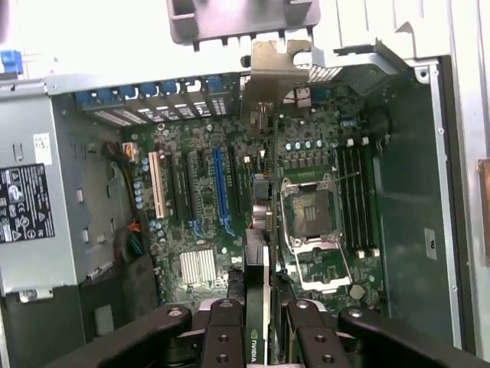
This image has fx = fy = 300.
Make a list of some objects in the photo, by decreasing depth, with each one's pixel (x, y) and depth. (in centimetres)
- black memory slot: [348, 231], 40.6 cm
- black memory slot: [360, 192], 40.4 cm
- black memory slot: [351, 168], 40.3 cm
- green motherboard: [193, 179], 40.2 cm
- black memory slot: [364, 159], 40.2 cm
- black memory slot: [173, 179], 40.2 cm
- black memory slot: [187, 169], 40.1 cm
- black memory slot: [235, 182], 39.7 cm
- black memory slot: [201, 162], 39.6 cm
- blue plastic object: [316, 94], 39.2 cm
- blue plastic object: [214, 83], 28.2 cm
- blue plastic object: [83, 96], 28.1 cm
- blue plastic object: [167, 87], 28.1 cm
- blue plastic object: [104, 94], 27.9 cm
- blue plastic object: [126, 91], 27.9 cm
- blue plastic object: [148, 89], 27.9 cm

